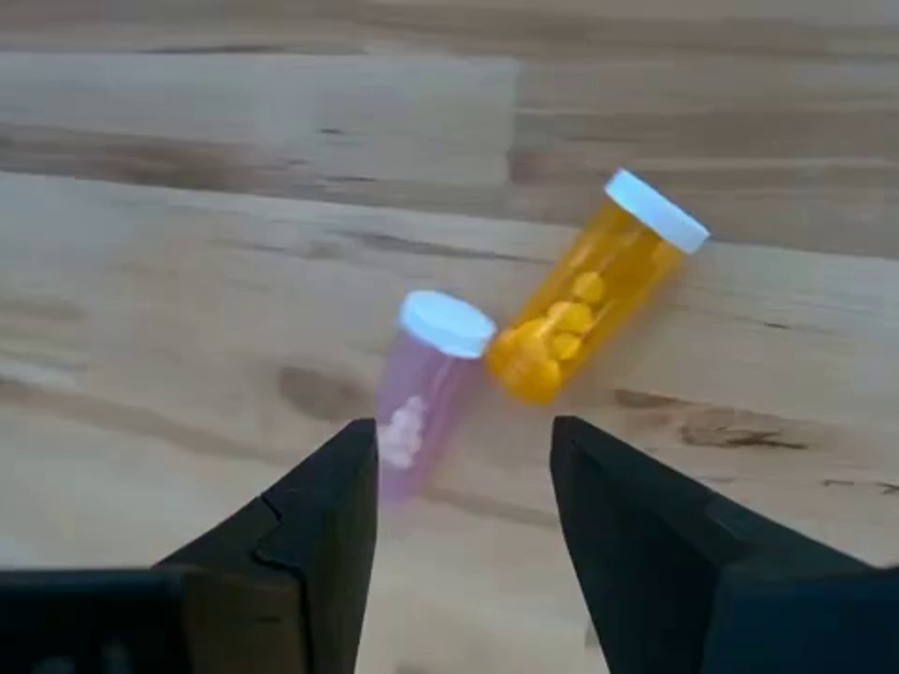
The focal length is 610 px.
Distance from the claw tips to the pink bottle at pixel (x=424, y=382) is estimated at 8.7 cm.
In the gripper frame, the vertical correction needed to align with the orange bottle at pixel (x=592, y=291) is 1.0 cm up.
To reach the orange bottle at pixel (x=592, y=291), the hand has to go right.
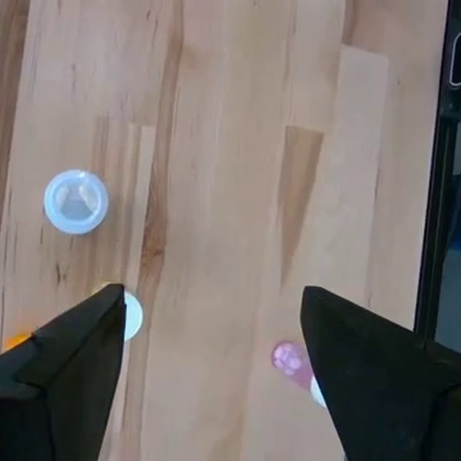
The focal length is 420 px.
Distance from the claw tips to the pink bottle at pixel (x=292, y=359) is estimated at 21.3 cm.
